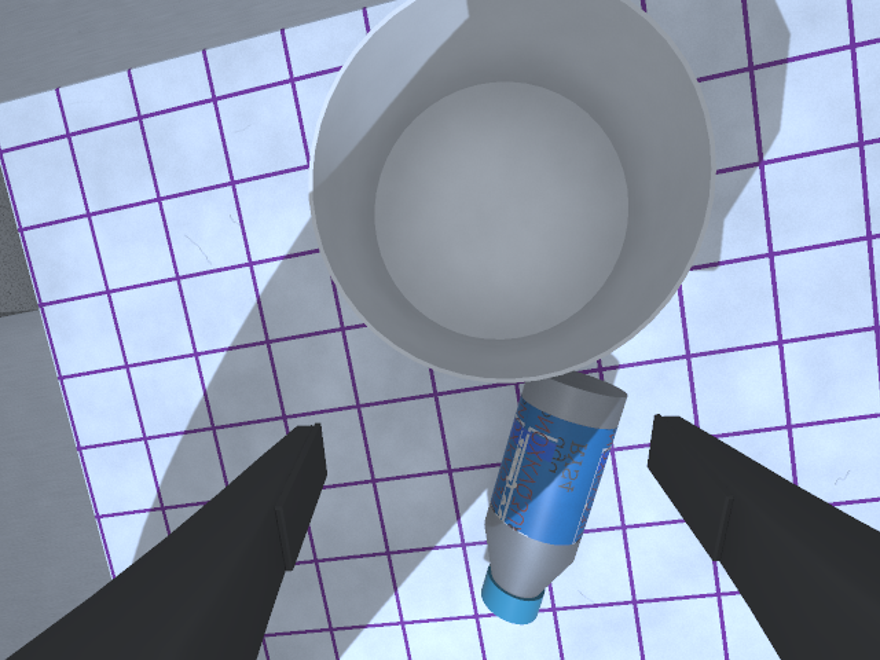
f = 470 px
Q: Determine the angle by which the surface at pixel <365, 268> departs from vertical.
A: 2 deg
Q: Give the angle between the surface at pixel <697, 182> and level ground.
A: 89 deg
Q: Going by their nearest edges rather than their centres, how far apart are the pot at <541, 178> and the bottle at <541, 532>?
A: 1.0 centimetres
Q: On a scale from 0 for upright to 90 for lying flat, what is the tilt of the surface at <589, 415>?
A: 80 deg
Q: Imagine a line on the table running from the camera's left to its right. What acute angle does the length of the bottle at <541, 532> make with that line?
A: 76 deg
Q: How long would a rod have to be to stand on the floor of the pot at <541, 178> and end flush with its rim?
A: 7.8 centimetres
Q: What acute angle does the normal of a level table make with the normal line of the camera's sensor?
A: 9 deg
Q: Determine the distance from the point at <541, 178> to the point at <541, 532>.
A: 16.7 centimetres
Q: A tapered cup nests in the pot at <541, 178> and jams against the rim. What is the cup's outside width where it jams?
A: 13.1 centimetres
